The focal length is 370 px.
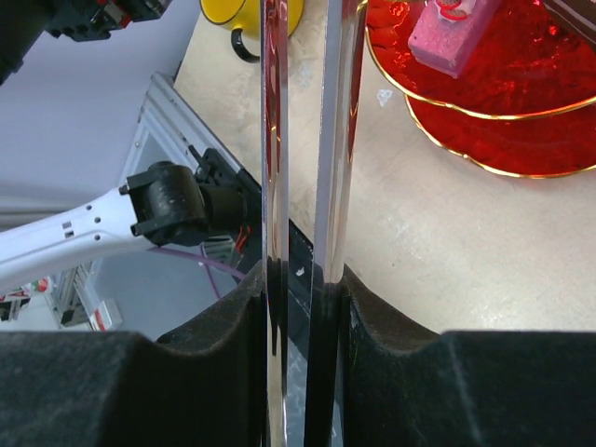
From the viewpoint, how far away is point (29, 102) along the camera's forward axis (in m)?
0.528

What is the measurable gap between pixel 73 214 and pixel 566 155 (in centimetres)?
44.2

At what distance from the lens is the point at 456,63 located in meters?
0.191

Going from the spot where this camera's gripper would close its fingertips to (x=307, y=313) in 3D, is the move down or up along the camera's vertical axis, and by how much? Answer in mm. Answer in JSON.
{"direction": "down", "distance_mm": 86}

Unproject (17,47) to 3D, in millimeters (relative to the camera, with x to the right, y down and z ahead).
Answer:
(-147, -93, 186)

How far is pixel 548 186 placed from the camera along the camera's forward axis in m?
0.286

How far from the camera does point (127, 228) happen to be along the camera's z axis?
1.226ft

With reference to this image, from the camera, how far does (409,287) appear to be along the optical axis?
1.202 ft

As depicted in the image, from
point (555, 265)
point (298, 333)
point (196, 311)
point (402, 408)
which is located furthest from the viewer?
point (196, 311)

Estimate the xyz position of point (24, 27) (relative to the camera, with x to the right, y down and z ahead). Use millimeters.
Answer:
(-143, -103, 185)

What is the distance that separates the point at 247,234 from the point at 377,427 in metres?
0.429

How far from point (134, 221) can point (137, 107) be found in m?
0.356

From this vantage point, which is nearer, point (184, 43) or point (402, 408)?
point (402, 408)

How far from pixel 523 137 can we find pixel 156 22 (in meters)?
0.542

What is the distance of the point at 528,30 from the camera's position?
18.9cm

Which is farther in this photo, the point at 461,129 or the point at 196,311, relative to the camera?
the point at 196,311

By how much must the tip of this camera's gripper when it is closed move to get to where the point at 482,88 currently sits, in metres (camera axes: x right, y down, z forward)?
(0.098, -0.092, 0.046)

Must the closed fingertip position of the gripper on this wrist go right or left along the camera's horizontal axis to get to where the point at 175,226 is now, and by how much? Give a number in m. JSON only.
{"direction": "left", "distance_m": 0.133}

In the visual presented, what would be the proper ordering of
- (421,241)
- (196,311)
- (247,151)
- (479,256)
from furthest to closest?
(196,311) > (247,151) > (421,241) > (479,256)

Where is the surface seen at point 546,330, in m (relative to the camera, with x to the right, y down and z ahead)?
(0.198, 0.083, 0.295)

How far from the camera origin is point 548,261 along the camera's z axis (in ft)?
0.952

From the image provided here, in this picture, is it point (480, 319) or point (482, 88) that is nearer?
point (482, 88)

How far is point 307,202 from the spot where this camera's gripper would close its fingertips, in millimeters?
292

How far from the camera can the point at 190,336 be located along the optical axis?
0.074 m

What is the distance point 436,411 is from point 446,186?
0.324 meters

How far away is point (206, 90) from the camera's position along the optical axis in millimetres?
539

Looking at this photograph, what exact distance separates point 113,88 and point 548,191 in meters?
0.620
